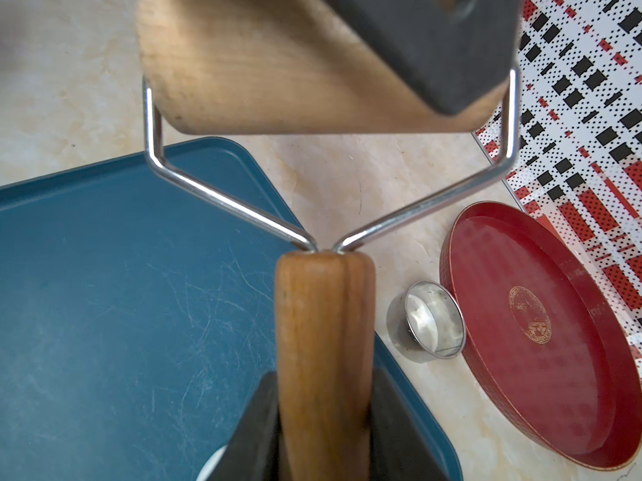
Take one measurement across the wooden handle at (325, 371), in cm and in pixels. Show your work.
Actual size ≈ 2.5 cm
Endpoints: (277, 371), (371, 371)
Apparent size = 371 − 277 = 94 px
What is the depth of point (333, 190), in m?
0.35
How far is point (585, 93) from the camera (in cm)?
47.6
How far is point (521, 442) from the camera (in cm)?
29.2
